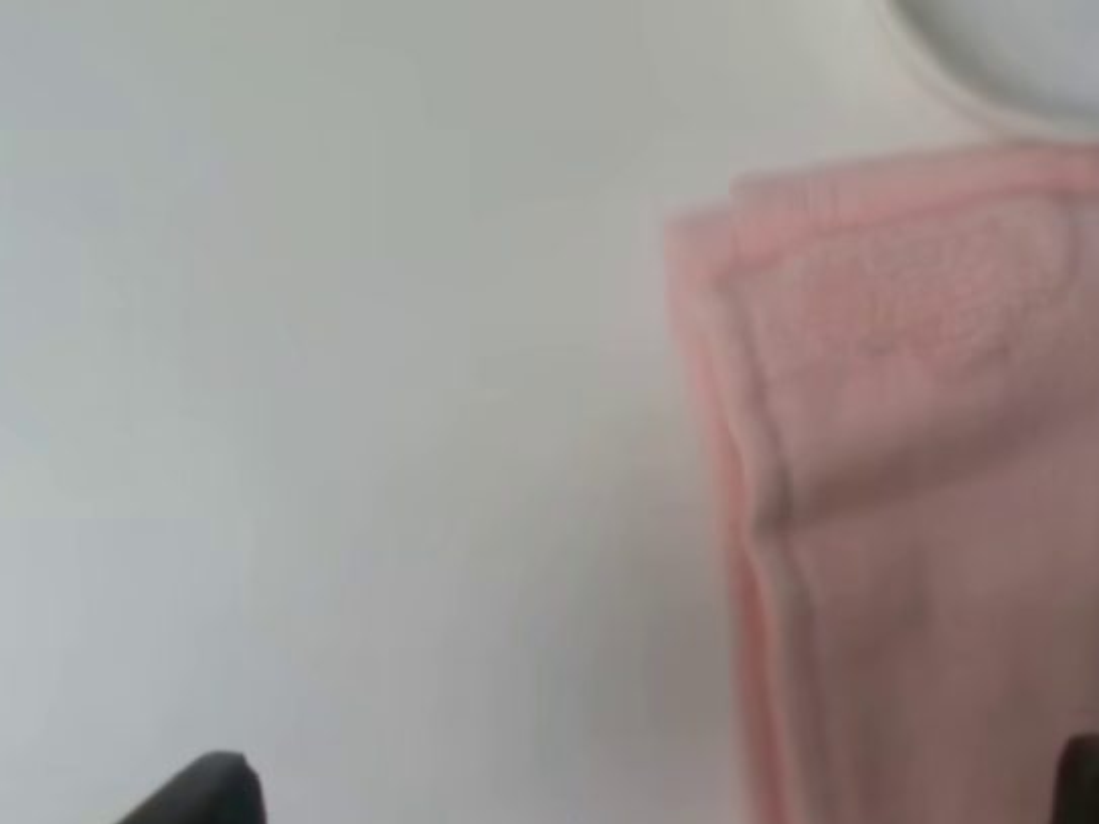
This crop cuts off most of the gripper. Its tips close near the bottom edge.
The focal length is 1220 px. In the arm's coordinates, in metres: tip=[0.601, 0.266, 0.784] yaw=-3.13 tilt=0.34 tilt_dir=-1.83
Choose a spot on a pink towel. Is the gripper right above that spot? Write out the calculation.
Pink towel: pixel (970, 363)
Spot straight below the gripper: (602, 686)
Gap right in the image ≈ 0.050 m
Gap up in the image ≈ 0.044 m
Image right, in the arm's axes = (cos(yaw), sin(yaw)) = (cos(-3.13), sin(-3.13)) = (-1.000, -0.012)
Image up, in the arm's axes = (-sin(yaw), cos(yaw)) = (0.012, -1.000)
Move = gap right * image right + gap up * image up = 0.050 * (-1.000, -0.012) + 0.044 * (0.012, -1.000) = (-0.049, -0.045) m
Goal = tip + move = (0.601, 0.266) + (-0.049, -0.045) = (0.552, 0.221) m
Distance to move = sqrt((-0.049)^2 + (-0.045)^2) = 0.067 m
Lined up (within 0.02 m)? 0.067 >= 0.02, so no
